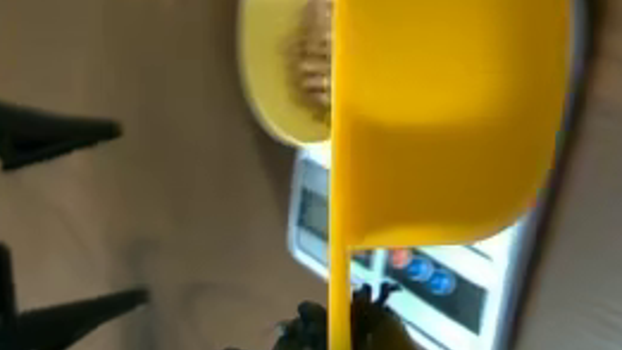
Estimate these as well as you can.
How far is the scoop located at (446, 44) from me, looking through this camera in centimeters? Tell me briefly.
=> Looks like 9.6 cm.
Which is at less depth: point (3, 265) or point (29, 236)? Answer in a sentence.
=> Point (3, 265) is closest.
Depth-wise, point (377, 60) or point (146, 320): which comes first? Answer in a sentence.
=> Point (377, 60) is closer to the camera.
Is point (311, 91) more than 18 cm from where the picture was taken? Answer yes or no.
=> yes
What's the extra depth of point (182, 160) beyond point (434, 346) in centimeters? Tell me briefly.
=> Just about 21.2 cm.
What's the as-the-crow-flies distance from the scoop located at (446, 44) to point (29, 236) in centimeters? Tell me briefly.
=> Roughly 80.7 cm.
